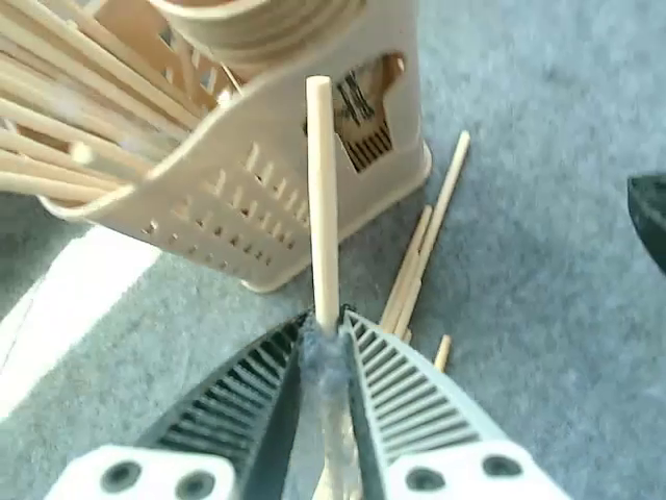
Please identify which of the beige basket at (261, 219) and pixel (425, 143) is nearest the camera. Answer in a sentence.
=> Between pixel (425, 143) and the beige basket at (261, 219), the nearer to the camera turns out to be the beige basket at (261, 219).
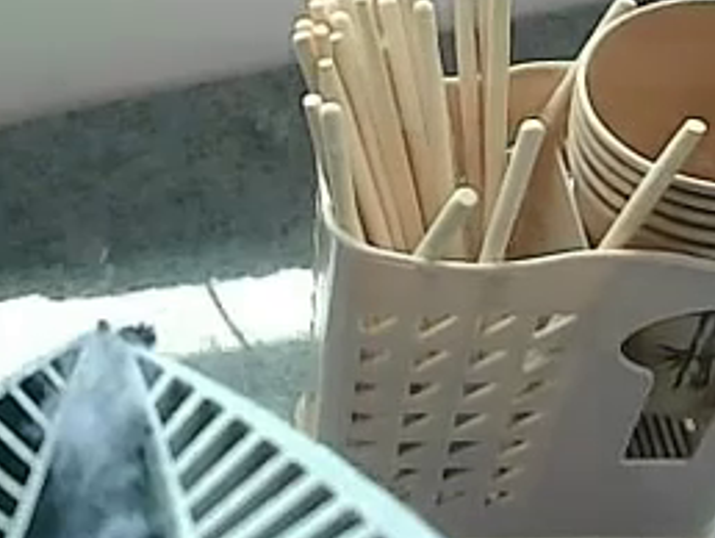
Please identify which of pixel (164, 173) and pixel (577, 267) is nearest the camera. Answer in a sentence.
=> Between pixel (577, 267) and pixel (164, 173), the nearer to the camera turns out to be pixel (577, 267).
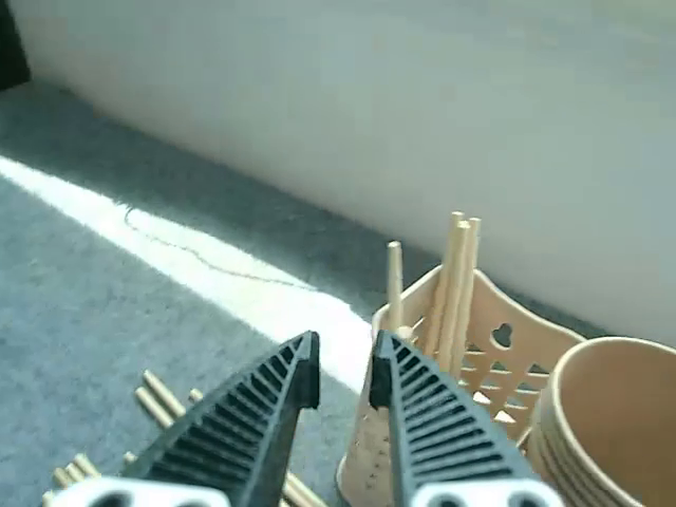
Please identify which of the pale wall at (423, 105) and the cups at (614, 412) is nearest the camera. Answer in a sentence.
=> Between the cups at (614, 412) and the pale wall at (423, 105), the nearer to the camera turns out to be the cups.
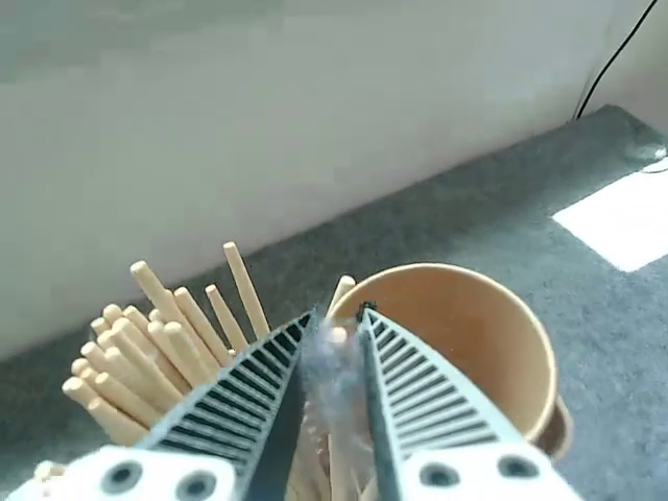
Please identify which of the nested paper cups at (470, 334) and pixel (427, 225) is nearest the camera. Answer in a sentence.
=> Between pixel (427, 225) and the nested paper cups at (470, 334), the nearer to the camera turns out to be the nested paper cups at (470, 334).
